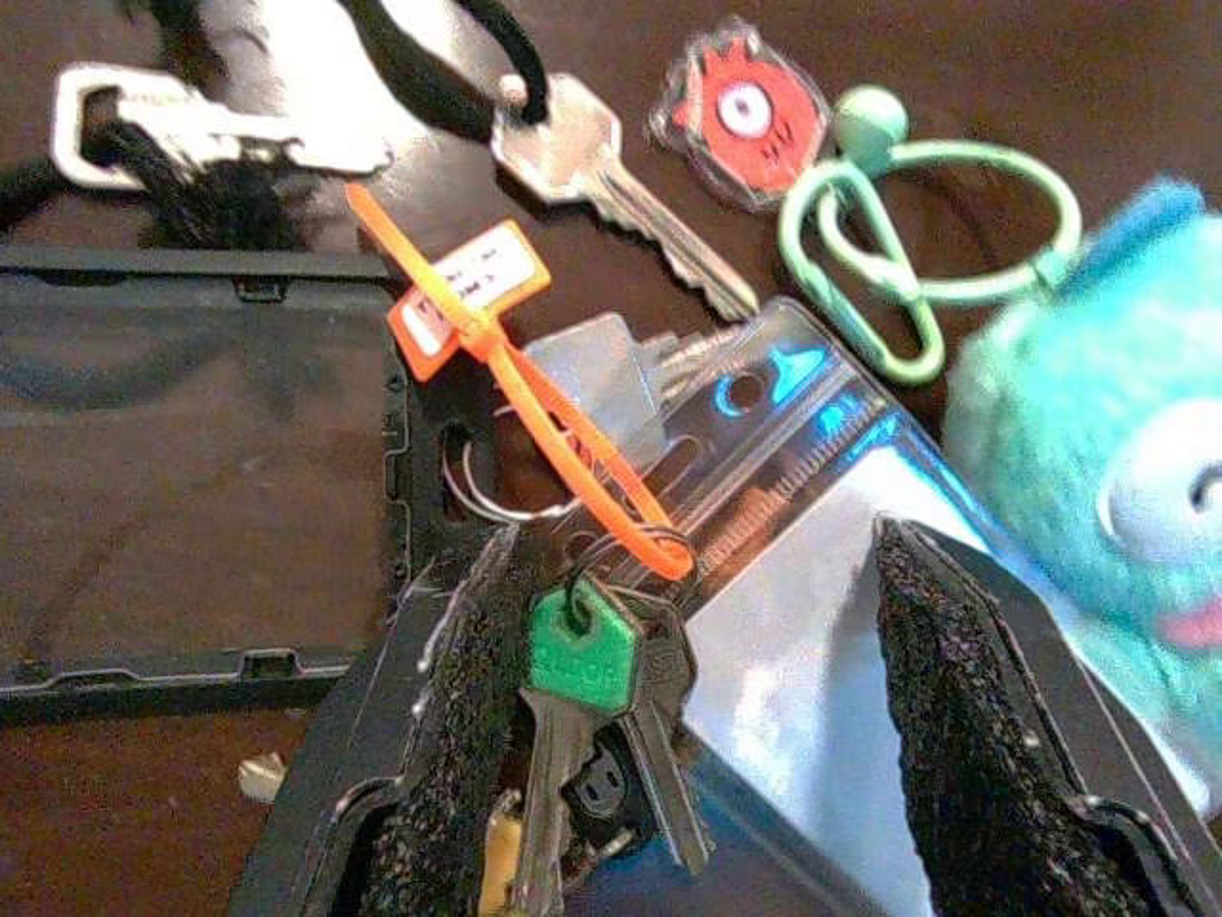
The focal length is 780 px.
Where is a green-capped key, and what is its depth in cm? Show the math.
Location: (579, 663)
Opposite edges: (574, 700), (594, 581)
Apparent size = √((594 - 574)² + (700 - 581)²) = 121 px
Physical size ≈ 1.7 cm
Distance from the camera = focal length × physical size / apparent size = 780 × 1.7 / 121 = 11.0 cm
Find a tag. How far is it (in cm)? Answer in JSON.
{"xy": [493, 272], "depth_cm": 12.5}
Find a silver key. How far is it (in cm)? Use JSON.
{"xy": [566, 157], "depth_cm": 15.2}
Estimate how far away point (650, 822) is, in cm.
10.6
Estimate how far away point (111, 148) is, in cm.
13.4
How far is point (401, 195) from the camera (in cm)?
14.8
